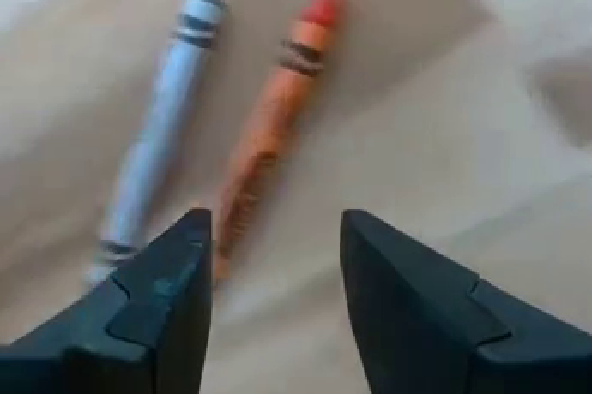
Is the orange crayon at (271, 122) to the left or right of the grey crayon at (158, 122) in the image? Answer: Right.
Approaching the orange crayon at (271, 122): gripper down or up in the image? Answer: Up.
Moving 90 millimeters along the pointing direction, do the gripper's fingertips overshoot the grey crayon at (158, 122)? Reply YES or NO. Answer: YES.
